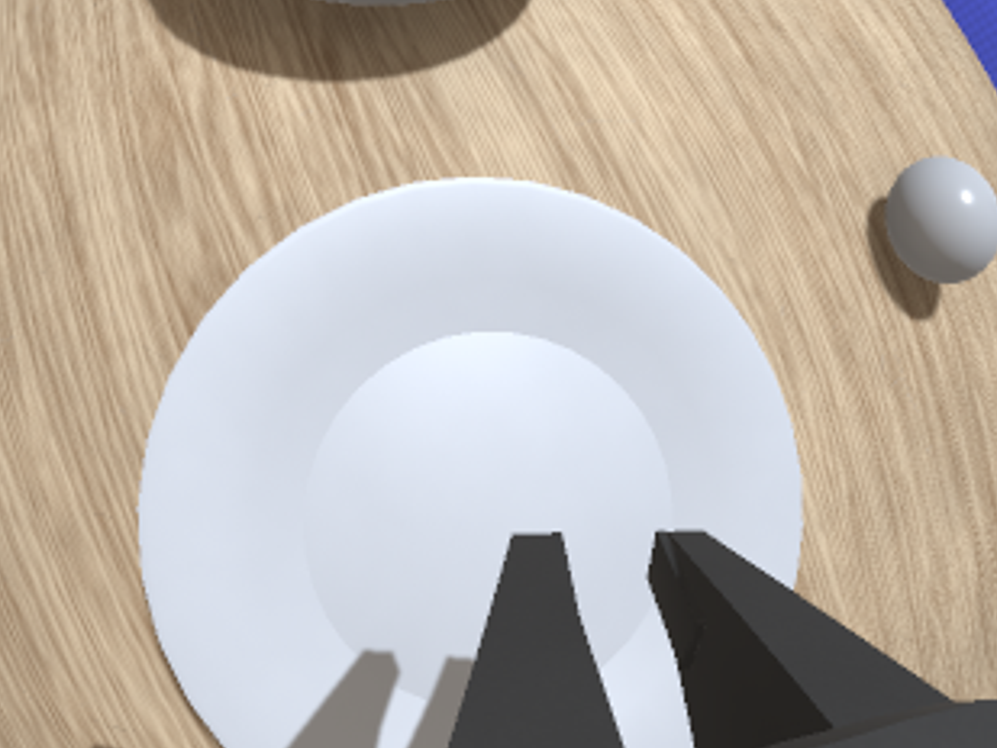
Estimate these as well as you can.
Query: wrist camera: gripper needs up or down to point at the ball at x=943, y=220?
Result: up
Query: wrist camera: gripper needs up or down to point at pixel x=566, y=120?
Result: up
Query: wrist camera: gripper needs up or down to point at pixel x=243, y=675?
Result: down
Query: Left or right: where is the ball at x=943, y=220 relative to the jaws?
Result: right
Query: hmm, the plate at x=417, y=469... left of my hand or right?
Result: left
Query: Align with pixel x=243, y=675: left or right?
Result: left
